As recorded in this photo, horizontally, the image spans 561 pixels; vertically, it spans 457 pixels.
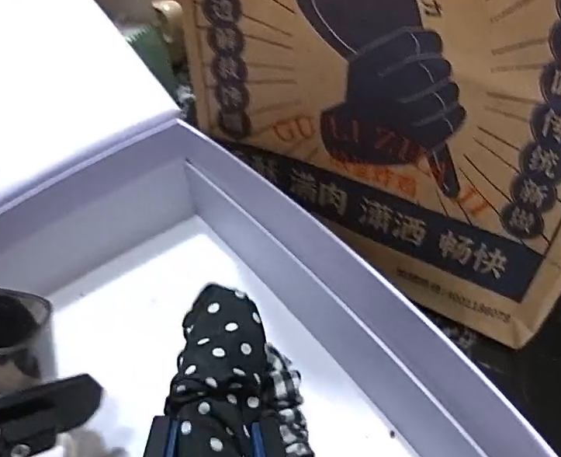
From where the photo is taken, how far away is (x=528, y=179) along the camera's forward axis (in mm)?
132

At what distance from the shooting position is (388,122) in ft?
0.50

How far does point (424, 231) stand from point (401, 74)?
58 millimetres

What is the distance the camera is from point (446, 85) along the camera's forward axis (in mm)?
132

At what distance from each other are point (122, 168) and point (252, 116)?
0.06 meters

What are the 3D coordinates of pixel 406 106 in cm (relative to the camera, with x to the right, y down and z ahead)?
(4.0, -3.9, 14.4)

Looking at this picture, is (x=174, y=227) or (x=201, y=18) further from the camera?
(x=174, y=227)

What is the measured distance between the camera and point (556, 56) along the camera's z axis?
10.7 centimetres

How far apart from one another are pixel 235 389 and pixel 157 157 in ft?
0.41

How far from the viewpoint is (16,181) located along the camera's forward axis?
176 mm

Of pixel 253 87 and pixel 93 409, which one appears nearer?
pixel 93 409

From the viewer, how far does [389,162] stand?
16.0 centimetres

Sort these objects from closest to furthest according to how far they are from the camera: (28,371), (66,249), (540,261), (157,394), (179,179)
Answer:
(28,371)
(540,261)
(157,394)
(66,249)
(179,179)

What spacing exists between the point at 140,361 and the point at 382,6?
155mm

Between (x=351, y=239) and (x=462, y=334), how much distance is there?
60 millimetres

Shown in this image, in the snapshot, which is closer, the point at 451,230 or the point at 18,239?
the point at 451,230

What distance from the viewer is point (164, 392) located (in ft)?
0.55

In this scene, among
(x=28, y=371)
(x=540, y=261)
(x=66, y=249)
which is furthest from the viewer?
(x=66, y=249)

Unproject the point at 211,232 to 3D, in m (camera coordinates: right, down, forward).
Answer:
(-0.033, 0.002, 0.227)

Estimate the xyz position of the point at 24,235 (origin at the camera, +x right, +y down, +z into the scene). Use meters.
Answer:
(-0.108, 0.000, 0.183)

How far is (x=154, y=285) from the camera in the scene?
20.7 cm

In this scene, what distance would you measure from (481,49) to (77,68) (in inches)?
6.89

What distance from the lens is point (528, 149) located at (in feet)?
0.42
